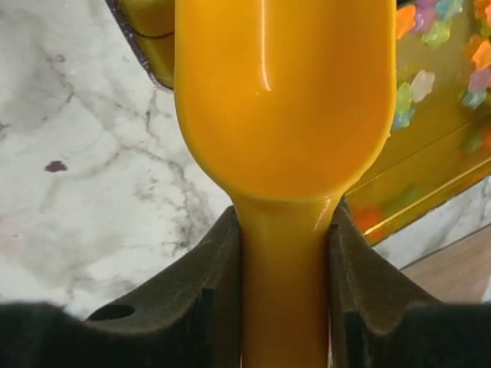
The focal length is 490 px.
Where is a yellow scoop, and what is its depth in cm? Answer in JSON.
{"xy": [285, 50], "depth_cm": 12.8}
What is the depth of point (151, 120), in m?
0.254
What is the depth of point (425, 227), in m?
0.464
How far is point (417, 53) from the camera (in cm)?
30.3
